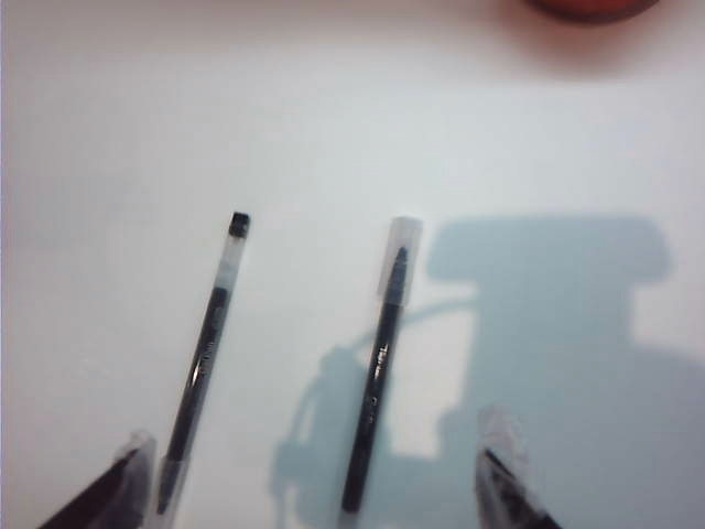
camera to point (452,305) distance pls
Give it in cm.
Approximately 20 centimetres
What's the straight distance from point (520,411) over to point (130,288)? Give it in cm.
Approximately 19 centimetres
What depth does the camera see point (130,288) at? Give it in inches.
Approximately 10 inches
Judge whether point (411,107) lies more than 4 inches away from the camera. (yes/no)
Yes
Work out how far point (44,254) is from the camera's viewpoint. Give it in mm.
Approximately 274 millimetres
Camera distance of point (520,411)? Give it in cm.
Approximately 19 centimetres
